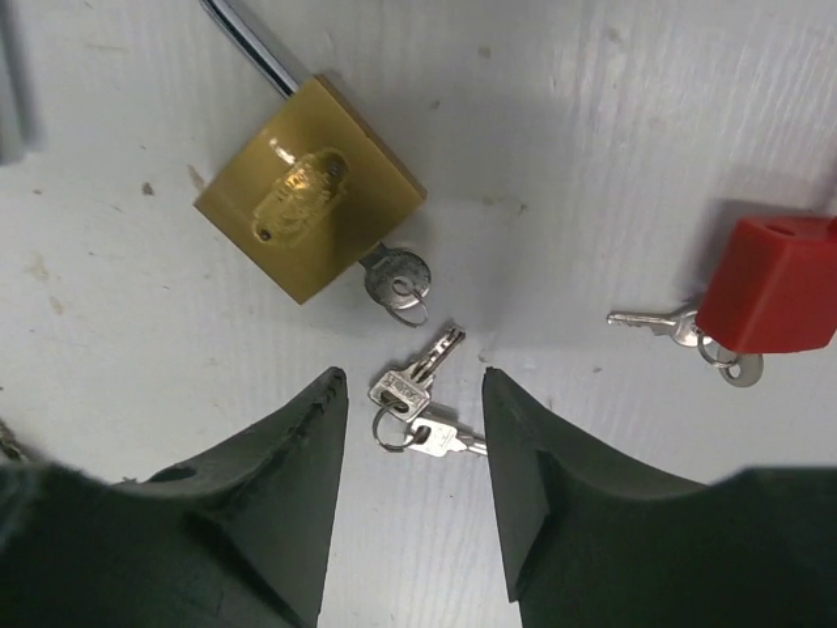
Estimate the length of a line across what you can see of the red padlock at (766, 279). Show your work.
True size ≈ 3.4 cm
Endpoints: (766, 216), (766, 353)
Apparent size = 353 - 216 = 137 px
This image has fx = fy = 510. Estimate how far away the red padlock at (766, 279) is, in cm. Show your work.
Depth = focal length · true size / apparent size = 510 · 3.4 / 137 = 12.7 cm
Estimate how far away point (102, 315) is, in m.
0.171
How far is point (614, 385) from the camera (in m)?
0.165
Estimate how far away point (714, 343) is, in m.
0.153
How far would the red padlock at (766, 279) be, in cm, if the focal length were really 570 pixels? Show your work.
Depth = focal length · true size / apparent size = 570 · 3.4 / 137 = 14.1 cm
